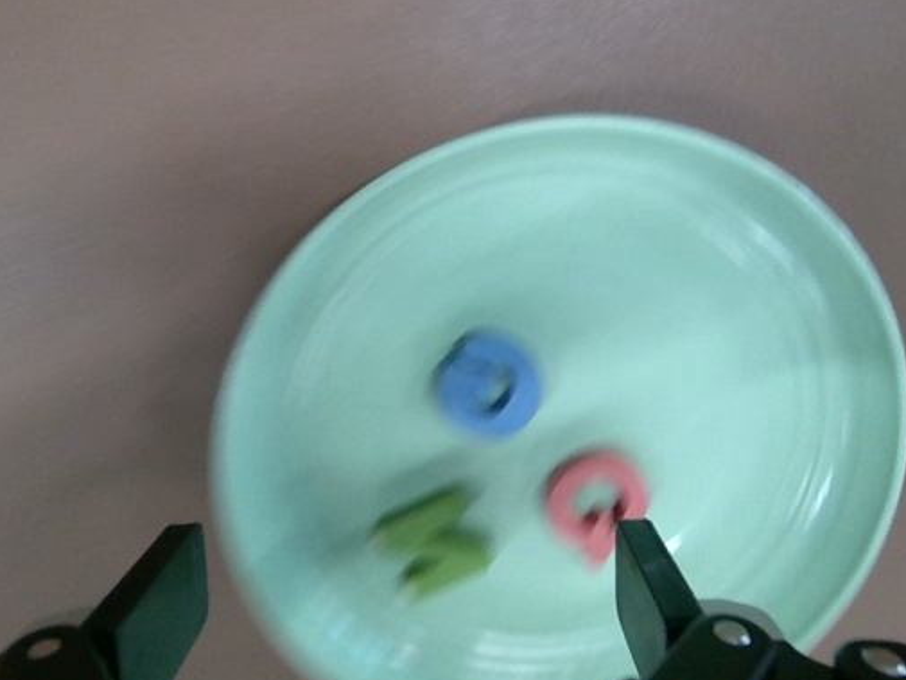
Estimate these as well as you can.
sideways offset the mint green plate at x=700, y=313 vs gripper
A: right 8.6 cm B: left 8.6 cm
A

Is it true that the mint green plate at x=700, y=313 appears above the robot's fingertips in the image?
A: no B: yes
B

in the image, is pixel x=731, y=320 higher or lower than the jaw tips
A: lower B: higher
B

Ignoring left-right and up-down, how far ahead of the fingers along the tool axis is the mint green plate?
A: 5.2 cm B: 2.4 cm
A

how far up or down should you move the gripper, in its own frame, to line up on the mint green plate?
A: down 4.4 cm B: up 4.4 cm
B

